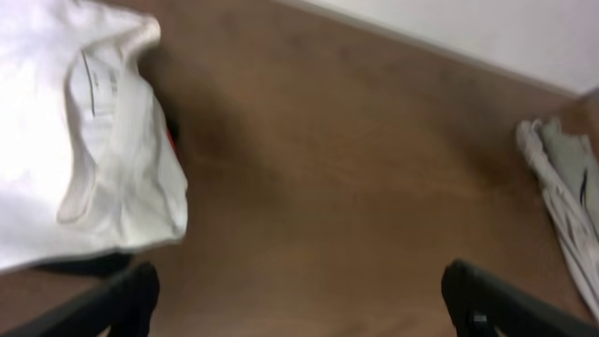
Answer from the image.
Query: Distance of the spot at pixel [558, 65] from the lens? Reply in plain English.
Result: Approximately 0.752 meters.
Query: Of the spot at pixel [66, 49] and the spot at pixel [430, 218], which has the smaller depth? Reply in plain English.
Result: The nearer one is the spot at pixel [66, 49].
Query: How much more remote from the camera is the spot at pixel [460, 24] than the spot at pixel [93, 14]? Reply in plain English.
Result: 0.371 meters.
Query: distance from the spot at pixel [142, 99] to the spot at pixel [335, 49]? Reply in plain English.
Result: 0.394 meters
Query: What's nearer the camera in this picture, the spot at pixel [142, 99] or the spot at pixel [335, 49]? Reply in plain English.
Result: That would be the spot at pixel [142, 99].
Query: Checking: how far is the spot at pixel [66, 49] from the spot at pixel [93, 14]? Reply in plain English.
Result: About 0.064 meters apart.
